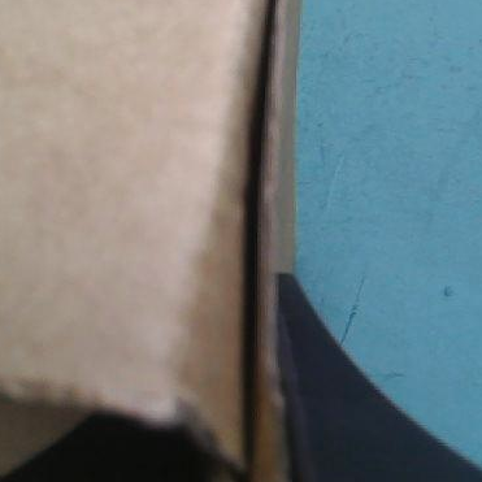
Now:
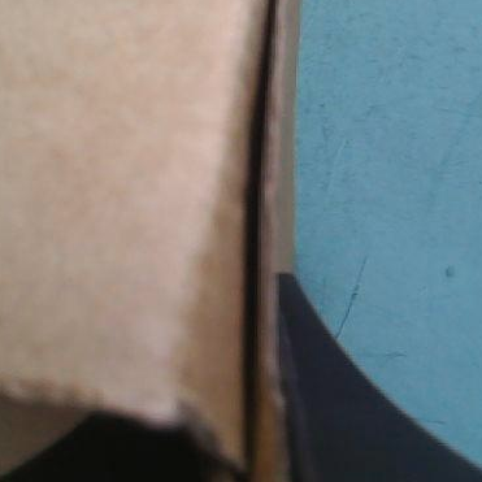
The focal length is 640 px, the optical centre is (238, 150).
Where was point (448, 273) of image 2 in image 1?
[446, 293]
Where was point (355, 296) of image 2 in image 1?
[353, 316]
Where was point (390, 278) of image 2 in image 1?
[388, 298]
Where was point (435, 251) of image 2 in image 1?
[433, 270]
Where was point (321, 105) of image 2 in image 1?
[319, 125]
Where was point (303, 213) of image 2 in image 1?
[301, 233]
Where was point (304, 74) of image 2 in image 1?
[302, 94]
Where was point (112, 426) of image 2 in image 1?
on the gripper
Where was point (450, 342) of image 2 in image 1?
[448, 362]
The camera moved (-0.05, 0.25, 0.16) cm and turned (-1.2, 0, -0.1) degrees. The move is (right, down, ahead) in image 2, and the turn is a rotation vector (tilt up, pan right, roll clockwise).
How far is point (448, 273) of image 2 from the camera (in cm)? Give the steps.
Match in image 1: (446, 293)
Lens distortion: small
Corrected for the turn = (446, 293) rotated by (1.2, 0, 0.1) degrees = (445, 279)
Parallax in y = 279 - 273 = 6 px, too small to triangulate
Estimated depth ≈ 24.8 cm
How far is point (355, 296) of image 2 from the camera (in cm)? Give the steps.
Match in image 1: (353, 316)
Lens distortion: small
Corrected for the turn = (353, 316) rotated by (1.2, 0, 0.1) degrees = (352, 302)
Parallax in y = 302 - 296 = 6 px, too small to triangulate
Estimated depth ≈ 24.7 cm
